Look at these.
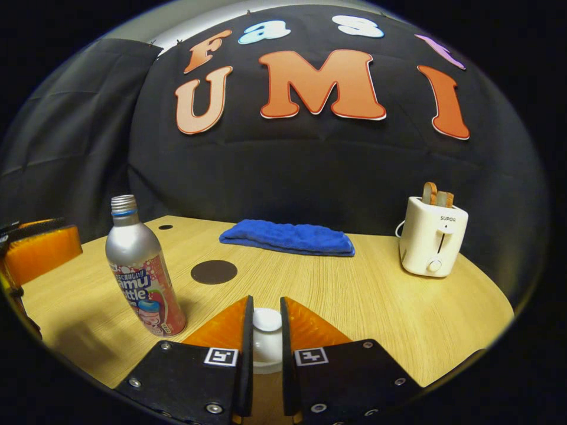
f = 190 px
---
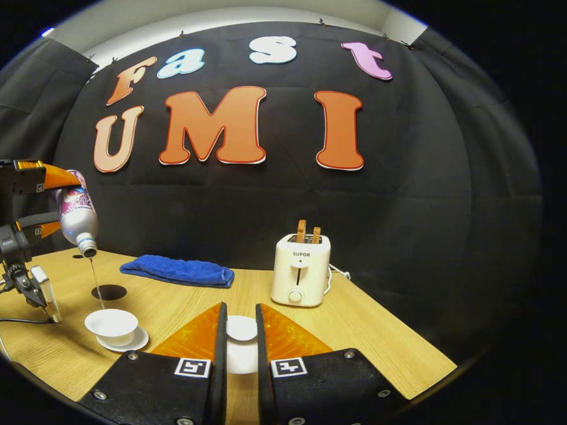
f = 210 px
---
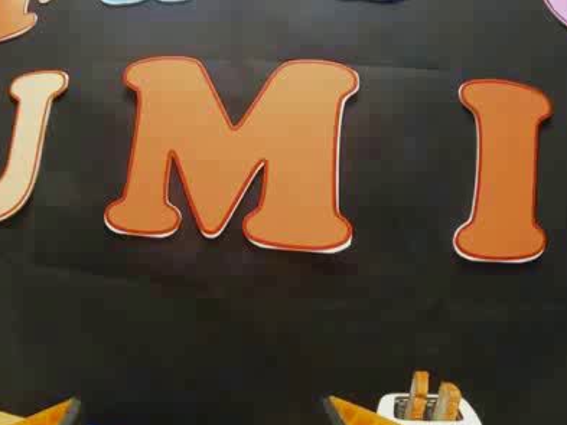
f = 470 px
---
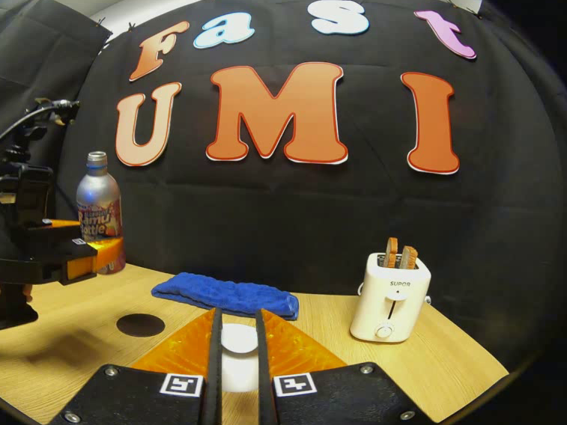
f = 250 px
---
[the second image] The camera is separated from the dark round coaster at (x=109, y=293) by 12.4 inches.
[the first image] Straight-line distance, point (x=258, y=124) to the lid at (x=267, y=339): 23.3 inches.
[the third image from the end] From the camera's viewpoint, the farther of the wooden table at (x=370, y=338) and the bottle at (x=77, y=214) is the wooden table.
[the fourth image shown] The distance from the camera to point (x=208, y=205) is 24.4 inches.
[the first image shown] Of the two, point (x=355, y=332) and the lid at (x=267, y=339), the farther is point (x=355, y=332).
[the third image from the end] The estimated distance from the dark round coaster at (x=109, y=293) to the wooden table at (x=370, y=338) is 22.8 inches.
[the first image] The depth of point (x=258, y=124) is 20.6 inches.
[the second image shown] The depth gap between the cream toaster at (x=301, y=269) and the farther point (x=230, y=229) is 8.6 inches.
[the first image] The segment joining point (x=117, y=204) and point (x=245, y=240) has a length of 15.3 inches.
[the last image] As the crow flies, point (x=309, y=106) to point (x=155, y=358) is 23.6 inches.
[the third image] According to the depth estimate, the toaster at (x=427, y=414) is 19.7 inches from the camera.
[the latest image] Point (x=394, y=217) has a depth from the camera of 21.0 inches.
